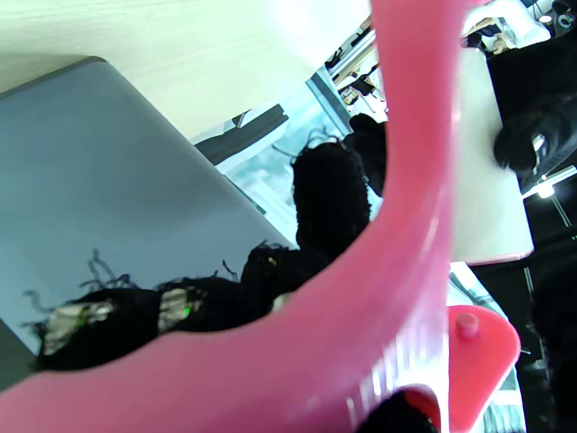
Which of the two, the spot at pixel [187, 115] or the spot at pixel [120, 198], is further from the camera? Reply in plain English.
the spot at pixel [187, 115]
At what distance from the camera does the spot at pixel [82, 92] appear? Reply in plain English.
I'd say 0.208 m.
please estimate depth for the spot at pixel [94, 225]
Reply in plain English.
About 0.193 m from the camera.
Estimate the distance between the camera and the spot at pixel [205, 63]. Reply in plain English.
It's roughly 0.377 m from the lens.
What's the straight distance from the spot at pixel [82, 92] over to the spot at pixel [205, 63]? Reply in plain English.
0.197 m or so.
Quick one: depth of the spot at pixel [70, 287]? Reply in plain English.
The camera is 0.178 m from the spot at pixel [70, 287].
